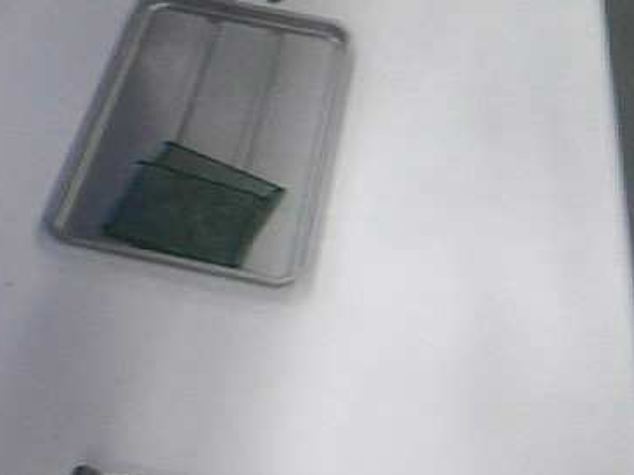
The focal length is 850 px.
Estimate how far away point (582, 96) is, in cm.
56.5
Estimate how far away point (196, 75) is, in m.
0.553
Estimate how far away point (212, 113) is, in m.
0.532
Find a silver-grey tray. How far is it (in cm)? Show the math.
Position in the image: (243, 82)
Edge pixels: (91, 109), (330, 160)
Size in the image = sqrt((330 - 91)**2 + (160 - 109)**2) = 244 px
Actual size ~ 14.9 cm
Distance = focal length * actual size / size in the image = 850 * 14.9 / 244 = 51.9 cm
